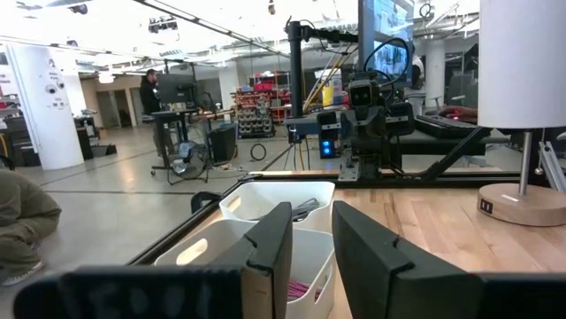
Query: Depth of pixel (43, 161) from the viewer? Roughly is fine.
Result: Looks like 170 in.
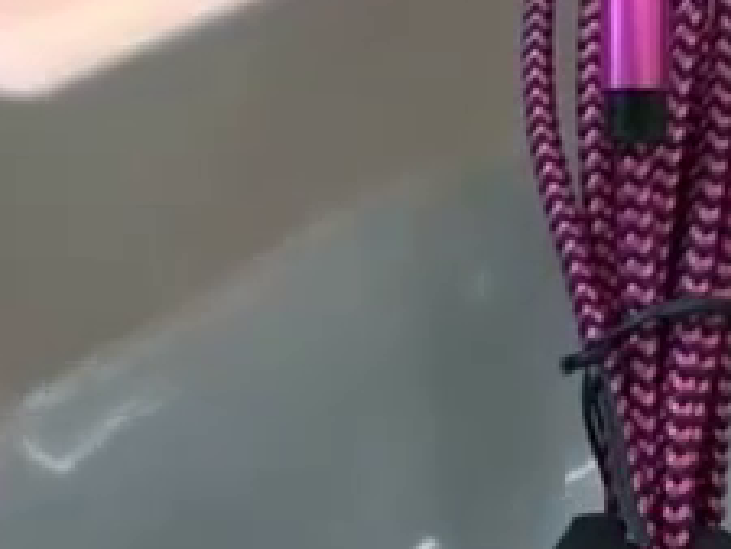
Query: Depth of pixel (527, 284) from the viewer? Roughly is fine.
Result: Looks like 7 in.
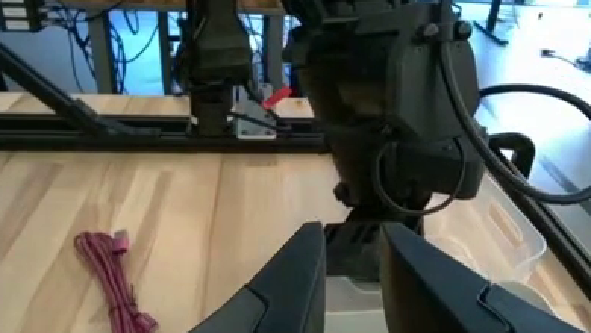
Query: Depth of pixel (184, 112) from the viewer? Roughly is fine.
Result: Looks like 29 in.
